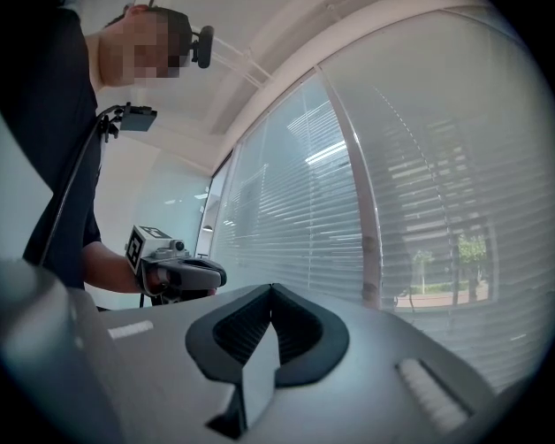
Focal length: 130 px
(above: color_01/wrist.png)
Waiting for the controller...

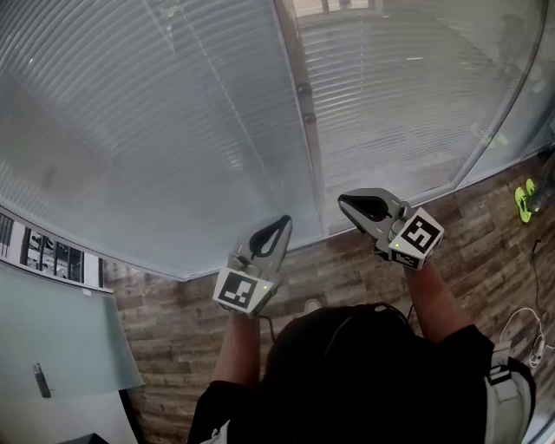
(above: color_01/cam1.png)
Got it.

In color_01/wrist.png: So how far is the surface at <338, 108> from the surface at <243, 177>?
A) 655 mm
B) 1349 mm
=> A
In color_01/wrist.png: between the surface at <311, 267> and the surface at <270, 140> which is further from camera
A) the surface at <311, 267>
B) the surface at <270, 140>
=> B
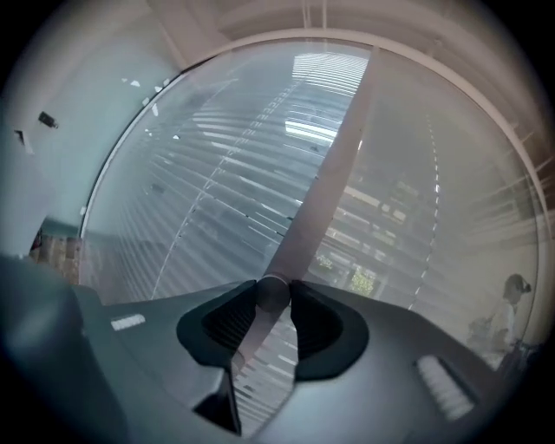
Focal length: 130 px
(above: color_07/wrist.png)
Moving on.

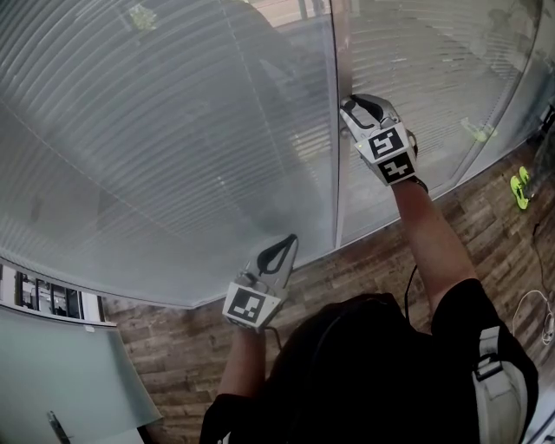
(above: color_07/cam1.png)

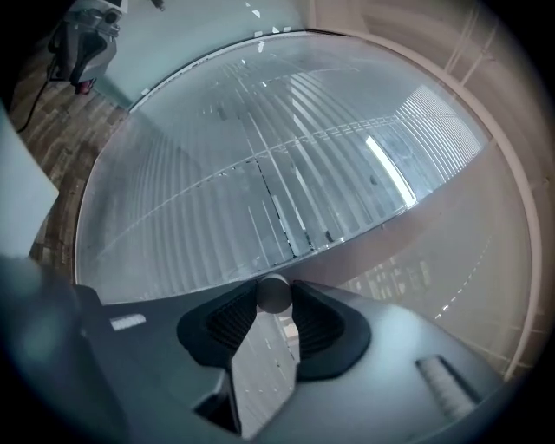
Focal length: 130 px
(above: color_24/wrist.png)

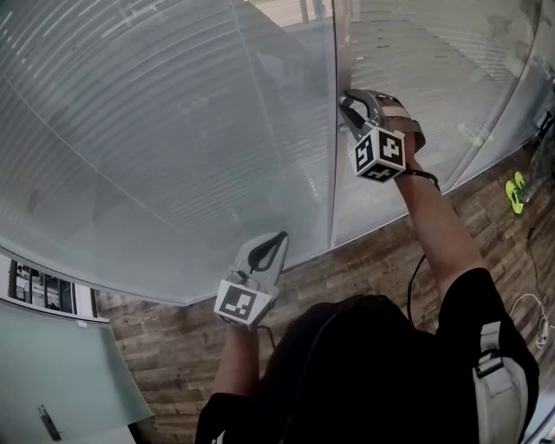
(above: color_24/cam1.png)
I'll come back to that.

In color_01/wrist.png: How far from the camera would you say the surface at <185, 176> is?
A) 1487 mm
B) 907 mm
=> A
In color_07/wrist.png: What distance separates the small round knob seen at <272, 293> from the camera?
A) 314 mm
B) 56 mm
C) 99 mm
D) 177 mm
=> C
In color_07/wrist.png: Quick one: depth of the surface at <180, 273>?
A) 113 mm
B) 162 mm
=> B
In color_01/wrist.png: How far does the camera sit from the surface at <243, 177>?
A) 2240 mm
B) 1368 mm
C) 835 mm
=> C
